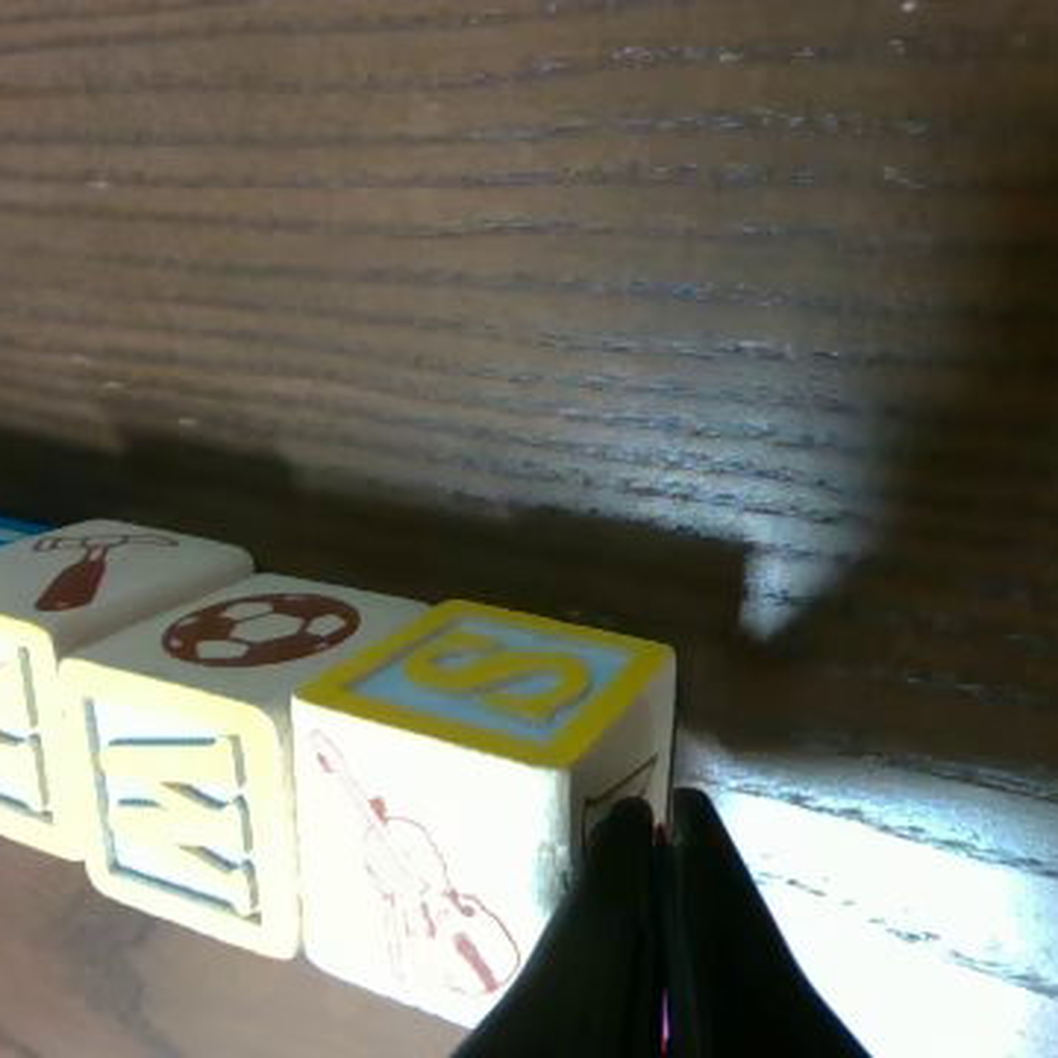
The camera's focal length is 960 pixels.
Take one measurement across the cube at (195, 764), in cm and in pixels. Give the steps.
Physical span ≈ 3.9 cm
Edges: (141, 910), (266, 576)
Apparent span = √((266 - 141)² + (910 - 576)²) = 357 px
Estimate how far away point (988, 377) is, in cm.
8.7
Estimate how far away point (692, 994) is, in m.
0.062
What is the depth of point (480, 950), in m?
0.085
